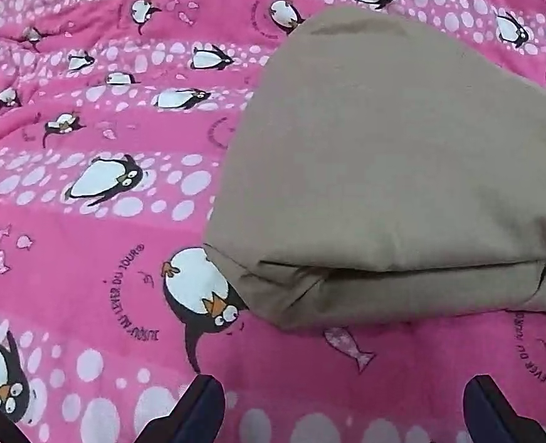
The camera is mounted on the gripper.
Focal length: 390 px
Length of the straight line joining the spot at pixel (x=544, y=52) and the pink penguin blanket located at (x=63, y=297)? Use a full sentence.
The real-world distance between the spot at pixel (x=544, y=52) and the pink penguin blanket located at (x=63, y=297) is approximately 564 mm.
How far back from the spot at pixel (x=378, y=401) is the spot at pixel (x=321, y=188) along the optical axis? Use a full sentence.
The distance from the camera to the spot at pixel (x=321, y=188) minus the distance to the spot at pixel (x=378, y=401) comes out to 25 mm.
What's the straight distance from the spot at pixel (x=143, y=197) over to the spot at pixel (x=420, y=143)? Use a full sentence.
Taking depth into account, the spot at pixel (x=143, y=197) and the spot at pixel (x=420, y=143) are 150 mm apart.
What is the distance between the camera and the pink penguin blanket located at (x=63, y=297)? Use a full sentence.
Seen from the camera, the pink penguin blanket located at (x=63, y=297) lies at a depth of 165 mm.
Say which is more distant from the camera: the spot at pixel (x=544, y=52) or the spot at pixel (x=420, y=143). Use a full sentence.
Between the spot at pixel (x=544, y=52) and the spot at pixel (x=420, y=143), the object deeper in the scene is the spot at pixel (x=544, y=52).
